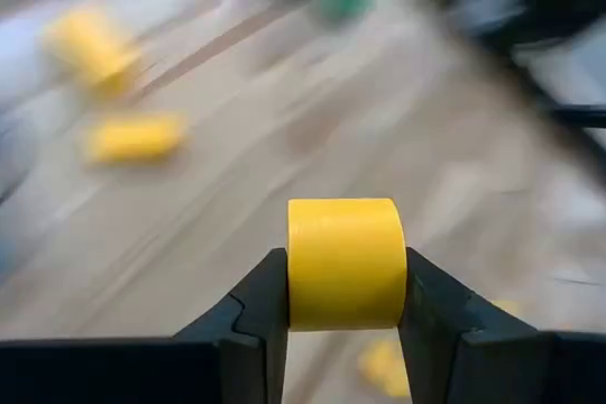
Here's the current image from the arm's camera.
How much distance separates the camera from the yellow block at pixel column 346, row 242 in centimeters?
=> About 9.0 centimeters.
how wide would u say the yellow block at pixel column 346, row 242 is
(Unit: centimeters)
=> About 2.9 centimeters, judging by the image.
